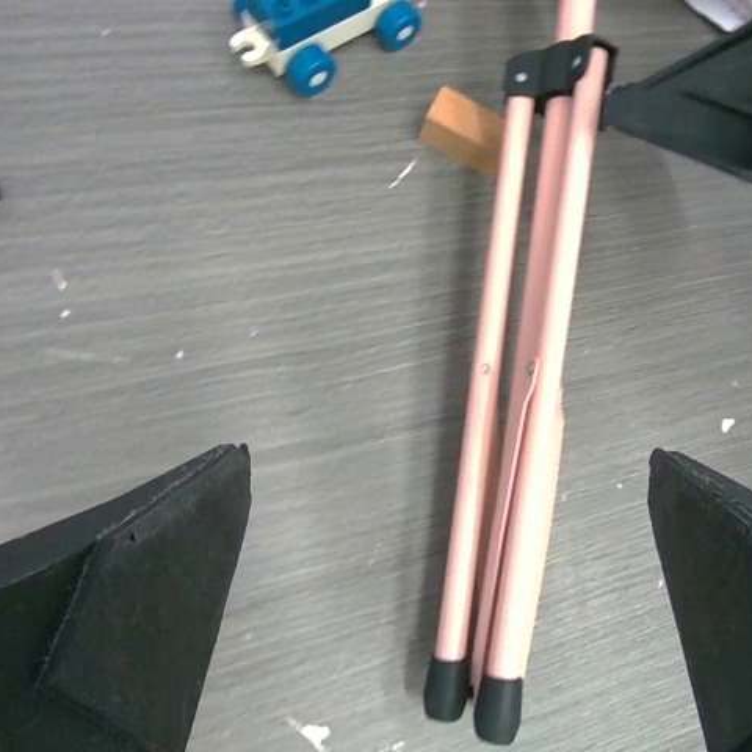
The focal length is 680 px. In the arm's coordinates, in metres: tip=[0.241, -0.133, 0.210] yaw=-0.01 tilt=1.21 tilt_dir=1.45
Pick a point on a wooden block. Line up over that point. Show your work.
Wooden block: at (461, 126)
Where the gripper would land: (342, 539)
Offset right in the image: about 0.050 m
Offset up in the image: about 0.225 m
Image right, in the arm's axes = (cos(yaw), sin(yaw)) = (cos(-0.01), sin(-0.01)) = (1.000, -0.010)
Image up, in the arm's axes = (-sin(yaw), cos(yaw)) = (0.010, 1.000)
Move = offset right * image right + offset up * image up = 0.050 * (1.000, -0.010) + 0.225 * (0.010, 1.000) = (0.052, 0.225) m
Target = tip + move = (0.241, -0.133) + (0.052, 0.225) = (0.293, 0.092) m
Distance to move = sqrt(0.052^2 + 0.225^2) = 0.231 m
Lined up to begin with (within 0.02 m)? 0.231 >= 0.02, so no
